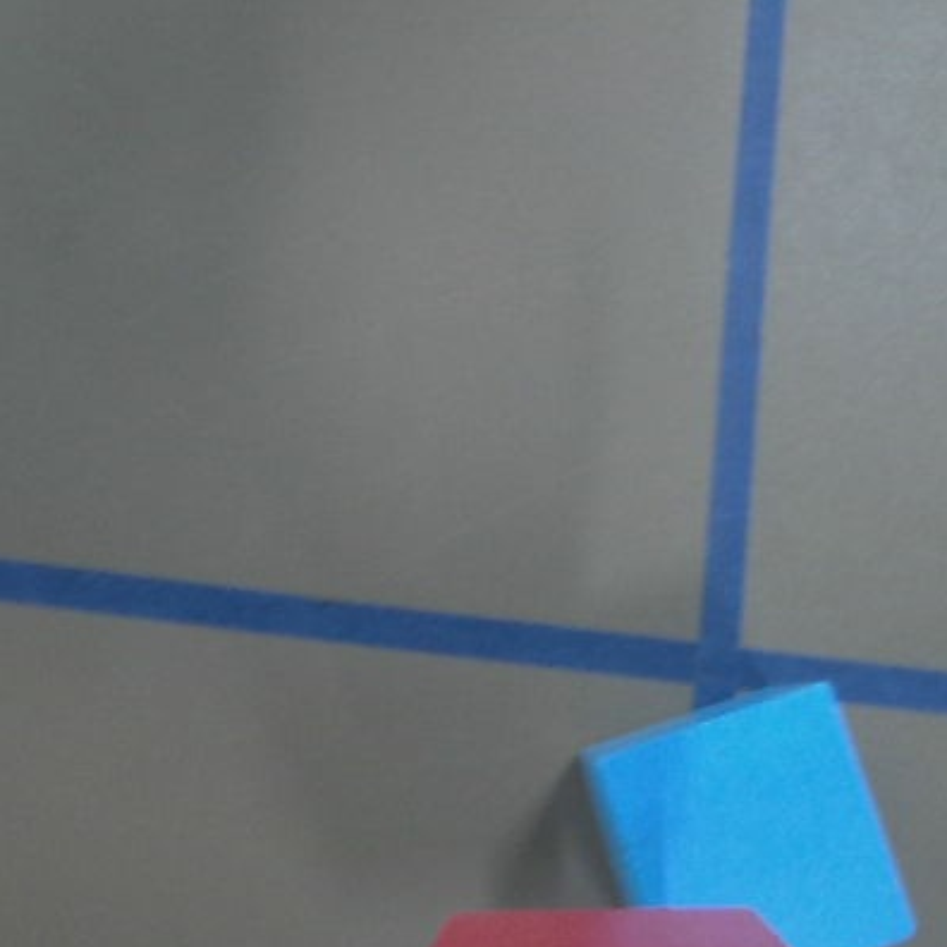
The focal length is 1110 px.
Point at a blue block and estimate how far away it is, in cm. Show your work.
Pixel: (737, 804)
Opposite edges: (622, 886), (872, 803)
Apparent size = √((872 − 622)² + (886 − 803)²) = 263 px
True size ≈ 5.2 cm
Depth = focal length × true size / apparent size = 1110 × 5.2 / 263 = 21.9 cm
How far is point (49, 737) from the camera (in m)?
0.259
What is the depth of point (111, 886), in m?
0.253
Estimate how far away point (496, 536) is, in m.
0.269
